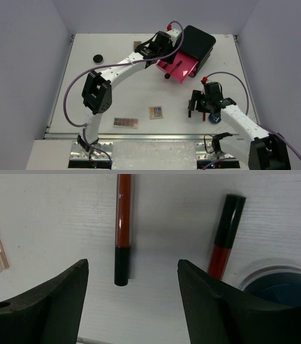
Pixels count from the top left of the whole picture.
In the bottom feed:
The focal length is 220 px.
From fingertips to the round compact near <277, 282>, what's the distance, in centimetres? 9.9 centimetres
